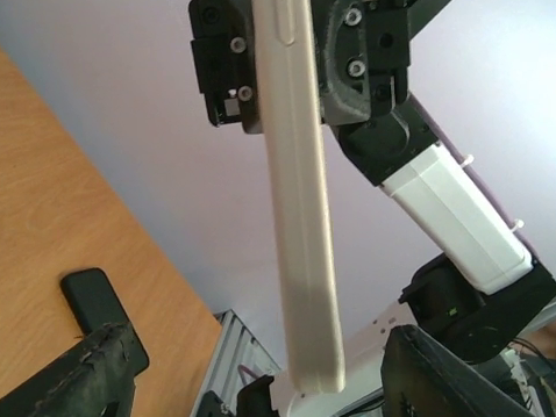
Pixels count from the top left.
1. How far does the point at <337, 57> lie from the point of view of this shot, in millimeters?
192 millimeters.
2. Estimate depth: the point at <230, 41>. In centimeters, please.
20.7 centimeters.
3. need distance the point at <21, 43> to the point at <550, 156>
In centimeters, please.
89.2 centimeters.
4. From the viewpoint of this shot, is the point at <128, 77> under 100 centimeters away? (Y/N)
Y.
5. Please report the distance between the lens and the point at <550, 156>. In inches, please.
29.0 inches.
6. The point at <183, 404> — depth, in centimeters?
62.5 centimeters.
